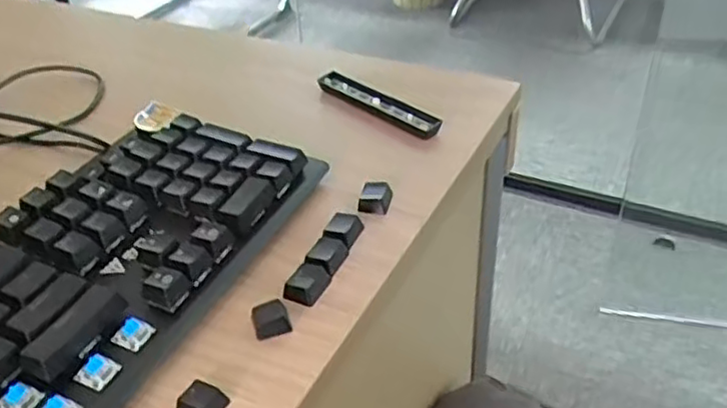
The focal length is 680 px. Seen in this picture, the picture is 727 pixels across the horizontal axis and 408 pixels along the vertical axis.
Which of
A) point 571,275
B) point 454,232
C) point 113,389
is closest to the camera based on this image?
point 113,389

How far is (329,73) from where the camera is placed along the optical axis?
0.532 metres

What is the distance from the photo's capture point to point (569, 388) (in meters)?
1.229

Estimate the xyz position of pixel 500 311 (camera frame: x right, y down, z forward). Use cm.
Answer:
(29.1, 22.9, 144.6)

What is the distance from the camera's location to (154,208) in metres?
0.385

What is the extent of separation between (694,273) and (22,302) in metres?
1.377

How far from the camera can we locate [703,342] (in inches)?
50.32

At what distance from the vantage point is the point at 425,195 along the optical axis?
42.5 centimetres

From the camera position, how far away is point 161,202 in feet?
1.268

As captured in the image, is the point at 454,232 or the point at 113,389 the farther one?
the point at 454,232

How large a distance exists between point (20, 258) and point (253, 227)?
118mm

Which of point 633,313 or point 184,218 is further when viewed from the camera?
point 633,313

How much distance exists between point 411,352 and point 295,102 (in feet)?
0.860

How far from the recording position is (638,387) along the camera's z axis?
4.038ft

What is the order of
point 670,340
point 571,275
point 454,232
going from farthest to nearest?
point 571,275
point 670,340
point 454,232

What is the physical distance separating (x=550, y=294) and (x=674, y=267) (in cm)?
28.9

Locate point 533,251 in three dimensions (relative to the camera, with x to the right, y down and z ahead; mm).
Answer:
(395, 111, 1577)

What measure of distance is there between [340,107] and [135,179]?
180mm

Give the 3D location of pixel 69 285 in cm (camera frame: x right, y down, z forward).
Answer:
(-14.1, 3.9, 32.6)

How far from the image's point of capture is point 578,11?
7.628ft

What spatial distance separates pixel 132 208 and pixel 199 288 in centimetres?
6.5

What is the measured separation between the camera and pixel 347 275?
36.7cm

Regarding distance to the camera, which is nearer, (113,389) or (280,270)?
(113,389)
